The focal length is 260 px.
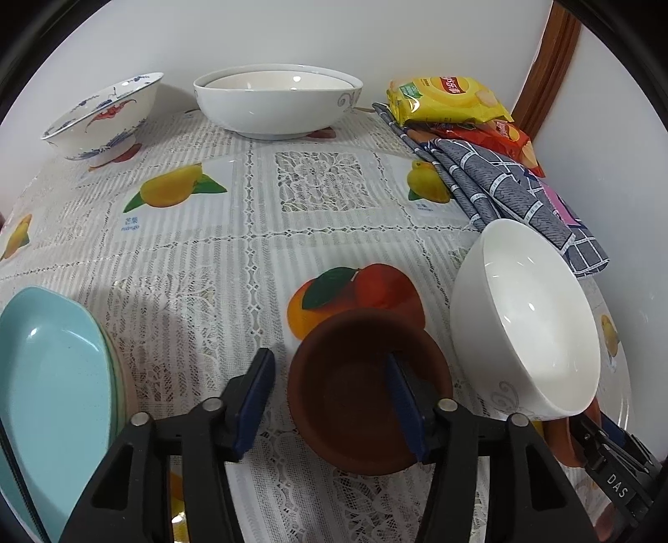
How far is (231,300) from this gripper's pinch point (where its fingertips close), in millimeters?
61

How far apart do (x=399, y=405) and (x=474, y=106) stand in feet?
1.249

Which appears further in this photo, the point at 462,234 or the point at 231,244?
the point at 462,234

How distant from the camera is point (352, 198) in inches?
7.85

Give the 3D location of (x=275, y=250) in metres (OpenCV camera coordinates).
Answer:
(-0.034, -0.025, 0.158)

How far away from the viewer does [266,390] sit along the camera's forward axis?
10.1 centimetres

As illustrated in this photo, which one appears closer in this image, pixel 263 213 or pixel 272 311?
pixel 272 311

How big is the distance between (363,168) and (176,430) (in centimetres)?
24.0

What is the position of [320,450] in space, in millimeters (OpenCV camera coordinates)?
(-3, 60, 83)

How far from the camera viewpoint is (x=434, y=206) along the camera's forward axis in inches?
8.58

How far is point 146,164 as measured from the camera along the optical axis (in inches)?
7.52

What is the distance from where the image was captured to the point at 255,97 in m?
0.166

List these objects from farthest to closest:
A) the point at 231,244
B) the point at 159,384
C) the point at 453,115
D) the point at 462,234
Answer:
the point at 453,115 → the point at 462,234 → the point at 231,244 → the point at 159,384

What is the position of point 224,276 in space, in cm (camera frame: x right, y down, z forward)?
(-6.2, -0.8, 14.2)

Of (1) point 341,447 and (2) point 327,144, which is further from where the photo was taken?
(2) point 327,144

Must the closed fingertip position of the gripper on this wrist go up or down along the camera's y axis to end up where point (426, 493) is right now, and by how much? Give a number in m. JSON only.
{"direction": "down", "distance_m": 0.070}

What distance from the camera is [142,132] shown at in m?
0.234

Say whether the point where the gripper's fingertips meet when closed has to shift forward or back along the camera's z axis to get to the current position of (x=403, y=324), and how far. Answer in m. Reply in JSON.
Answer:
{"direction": "back", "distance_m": 0.022}

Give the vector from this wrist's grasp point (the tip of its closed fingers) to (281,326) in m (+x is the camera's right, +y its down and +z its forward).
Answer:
(-0.025, -0.016, 0.002)

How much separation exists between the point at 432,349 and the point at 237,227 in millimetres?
141

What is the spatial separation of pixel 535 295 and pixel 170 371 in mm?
235

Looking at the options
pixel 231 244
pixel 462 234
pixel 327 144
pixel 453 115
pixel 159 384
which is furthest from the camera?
pixel 453 115

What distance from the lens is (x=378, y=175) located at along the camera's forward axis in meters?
0.222

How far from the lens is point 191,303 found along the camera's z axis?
13.0 cm

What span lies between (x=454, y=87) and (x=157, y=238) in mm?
414

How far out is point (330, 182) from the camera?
0.206 metres

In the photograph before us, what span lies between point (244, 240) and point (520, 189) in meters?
0.232
